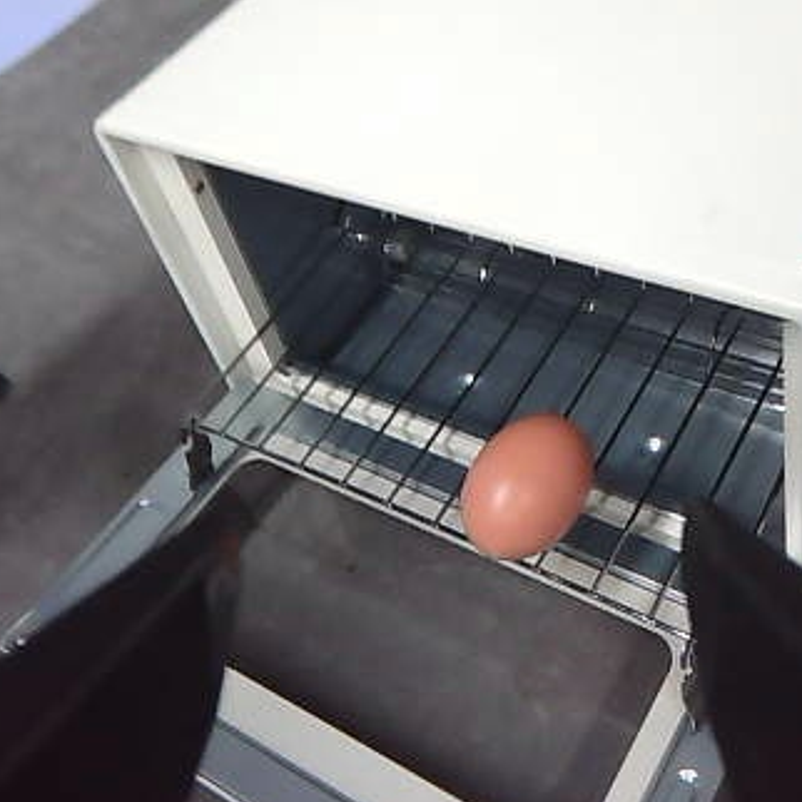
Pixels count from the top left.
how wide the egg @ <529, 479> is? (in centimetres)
5.9 cm
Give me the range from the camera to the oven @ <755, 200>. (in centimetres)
34.4 cm
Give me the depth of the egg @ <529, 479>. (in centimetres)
41.9 cm
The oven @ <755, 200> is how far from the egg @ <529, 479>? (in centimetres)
14.1 cm
